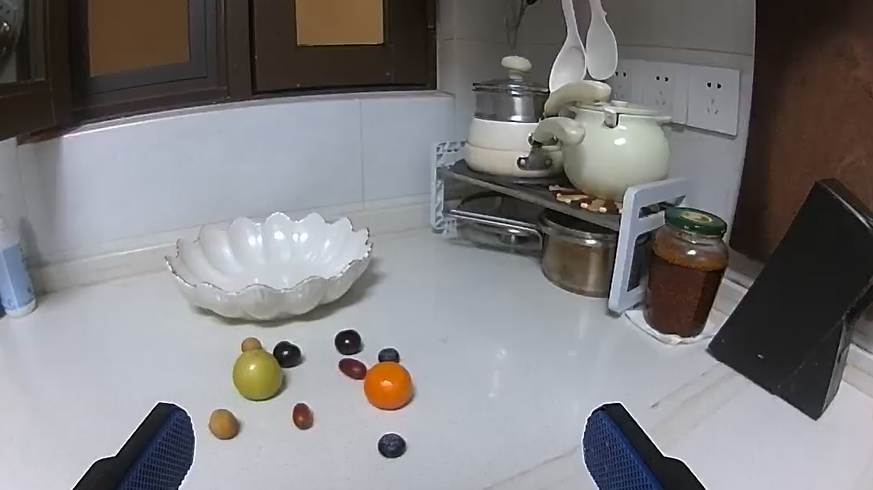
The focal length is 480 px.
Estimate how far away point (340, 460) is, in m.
0.366
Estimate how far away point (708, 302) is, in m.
0.485
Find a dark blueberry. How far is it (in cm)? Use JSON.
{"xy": [392, 446], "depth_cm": 36.6}
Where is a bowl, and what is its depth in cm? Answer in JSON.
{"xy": [279, 267], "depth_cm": 72.3}
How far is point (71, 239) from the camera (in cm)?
66.5
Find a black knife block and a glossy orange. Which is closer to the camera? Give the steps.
Black knife block: pixel (786, 337), depth ≈ 37.2 cm
Glossy orange: pixel (388, 383), depth ≈ 41.9 cm
Comparison: 37.2 < 41.9
Closer to the camera: black knife block
